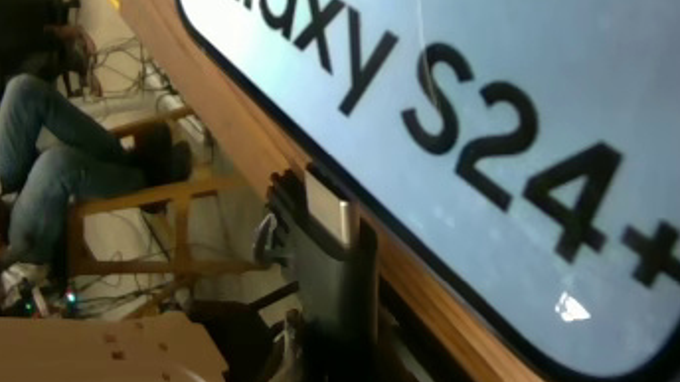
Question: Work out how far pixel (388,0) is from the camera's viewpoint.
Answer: 5.1 centimetres

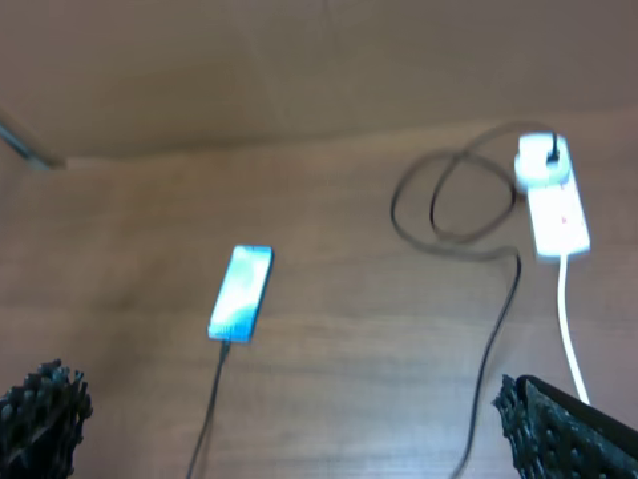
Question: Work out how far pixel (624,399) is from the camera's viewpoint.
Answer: 48.8 centimetres

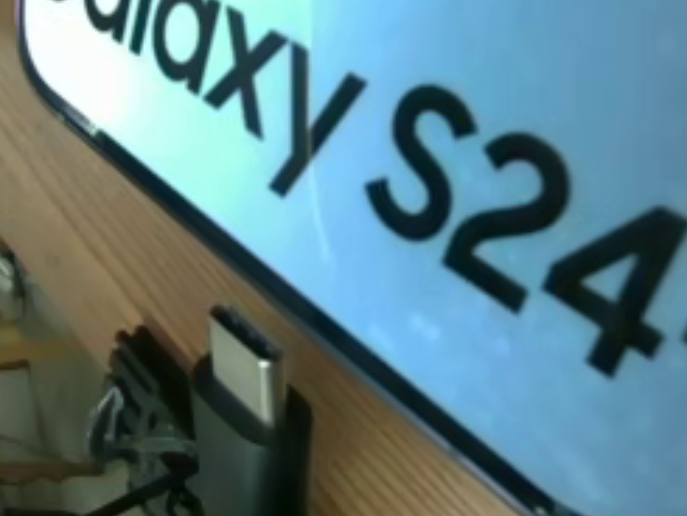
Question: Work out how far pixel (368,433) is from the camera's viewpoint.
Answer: 41.5 centimetres

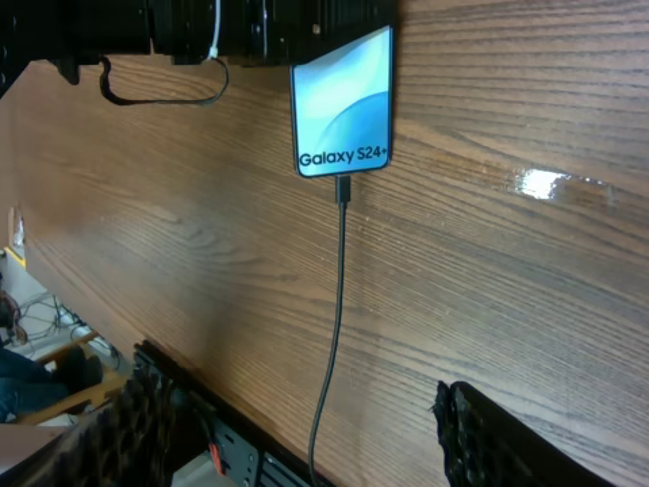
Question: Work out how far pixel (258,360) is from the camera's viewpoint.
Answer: 48.2 centimetres

